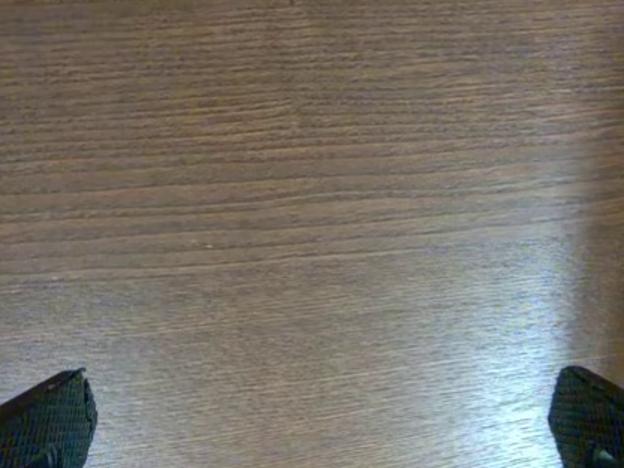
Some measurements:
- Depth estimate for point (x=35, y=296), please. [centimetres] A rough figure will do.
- It's roughly 19 centimetres from the lens.
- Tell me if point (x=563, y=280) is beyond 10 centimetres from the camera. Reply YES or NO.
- YES
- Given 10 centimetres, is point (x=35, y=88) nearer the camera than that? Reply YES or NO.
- NO
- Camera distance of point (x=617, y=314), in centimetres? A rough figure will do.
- It's about 21 centimetres away.
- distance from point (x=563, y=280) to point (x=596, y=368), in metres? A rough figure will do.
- Somewhere around 0.05 metres.
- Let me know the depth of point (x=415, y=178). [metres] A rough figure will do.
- I'd say 0.19 metres.
